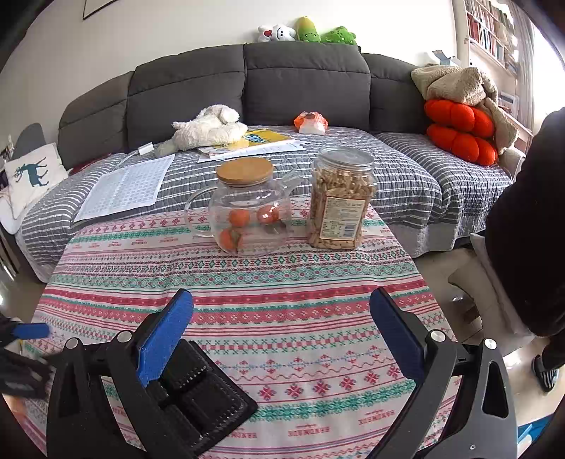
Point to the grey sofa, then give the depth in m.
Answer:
(304,81), 0.761 m

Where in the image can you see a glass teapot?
[247,212]

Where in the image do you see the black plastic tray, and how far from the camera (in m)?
(208, 395), 0.149 m

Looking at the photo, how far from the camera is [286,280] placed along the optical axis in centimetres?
30.1

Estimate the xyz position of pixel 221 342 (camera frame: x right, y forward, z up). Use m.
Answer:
(-0.072, 0.226, -0.131)

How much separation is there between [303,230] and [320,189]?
0.329 feet

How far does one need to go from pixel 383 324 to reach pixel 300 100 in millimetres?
907

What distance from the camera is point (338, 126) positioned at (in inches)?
33.44

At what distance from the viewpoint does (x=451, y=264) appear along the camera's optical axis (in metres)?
0.658

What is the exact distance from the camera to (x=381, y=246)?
35.7 cm

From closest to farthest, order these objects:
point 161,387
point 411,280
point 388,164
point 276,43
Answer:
point 161,387
point 411,280
point 388,164
point 276,43

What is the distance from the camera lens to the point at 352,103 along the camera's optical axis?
2.657 ft

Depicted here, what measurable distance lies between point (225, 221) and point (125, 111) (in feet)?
3.123

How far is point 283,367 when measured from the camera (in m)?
0.203

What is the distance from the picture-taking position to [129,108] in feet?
2.334

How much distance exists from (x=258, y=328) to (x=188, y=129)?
582 millimetres

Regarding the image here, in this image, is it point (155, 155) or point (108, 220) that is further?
point (155, 155)

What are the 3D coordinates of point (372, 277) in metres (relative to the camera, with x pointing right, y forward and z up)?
(0.134, 0.304, -0.070)

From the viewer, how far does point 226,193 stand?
0.299 metres

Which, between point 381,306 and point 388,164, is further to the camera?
point 388,164

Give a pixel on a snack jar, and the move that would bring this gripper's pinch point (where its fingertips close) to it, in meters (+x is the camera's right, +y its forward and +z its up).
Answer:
[341,198], offset (0.080, 0.165, 0.082)
